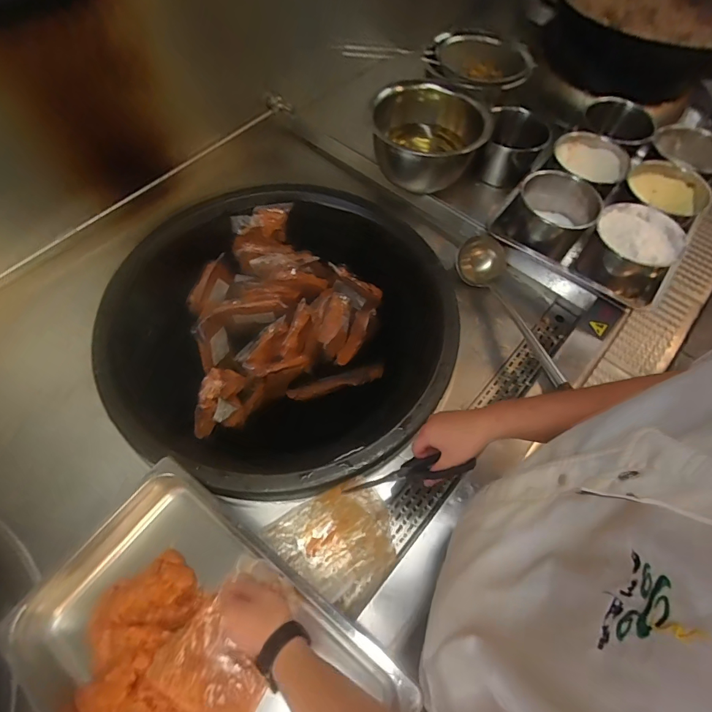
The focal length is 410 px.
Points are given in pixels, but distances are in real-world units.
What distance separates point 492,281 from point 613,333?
0.284m

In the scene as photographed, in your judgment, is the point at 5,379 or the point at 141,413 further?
the point at 5,379

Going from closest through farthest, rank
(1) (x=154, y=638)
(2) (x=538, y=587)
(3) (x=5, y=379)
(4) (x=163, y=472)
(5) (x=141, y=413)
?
(2) (x=538, y=587)
(1) (x=154, y=638)
(4) (x=163, y=472)
(5) (x=141, y=413)
(3) (x=5, y=379)

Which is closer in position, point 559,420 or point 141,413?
point 559,420

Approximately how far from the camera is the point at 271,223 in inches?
40.17

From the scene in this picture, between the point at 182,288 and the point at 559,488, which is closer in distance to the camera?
the point at 559,488

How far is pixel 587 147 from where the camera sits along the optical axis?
3.325 feet

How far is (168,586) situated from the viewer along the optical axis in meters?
0.635

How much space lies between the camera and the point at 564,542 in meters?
0.348

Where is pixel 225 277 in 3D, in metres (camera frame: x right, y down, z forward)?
(-0.321, -0.193, 1.006)

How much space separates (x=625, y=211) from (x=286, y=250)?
2.548 feet

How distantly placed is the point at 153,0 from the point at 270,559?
1.196 metres

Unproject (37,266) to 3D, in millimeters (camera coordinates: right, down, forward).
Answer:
(-784, -221, 1007)

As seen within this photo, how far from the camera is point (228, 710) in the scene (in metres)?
0.543

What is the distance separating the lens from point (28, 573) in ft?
2.213

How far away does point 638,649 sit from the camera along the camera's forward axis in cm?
21.8

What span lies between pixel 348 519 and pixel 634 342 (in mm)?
1781

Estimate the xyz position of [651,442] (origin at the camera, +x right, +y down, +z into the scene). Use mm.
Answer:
(195, 57, 271)

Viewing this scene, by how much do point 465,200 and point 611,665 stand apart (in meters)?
1.078

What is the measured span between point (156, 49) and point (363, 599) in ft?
4.294

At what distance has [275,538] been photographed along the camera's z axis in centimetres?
70.0

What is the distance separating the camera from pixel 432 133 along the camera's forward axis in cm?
116.9

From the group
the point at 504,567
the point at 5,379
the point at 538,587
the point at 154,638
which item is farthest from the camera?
the point at 5,379
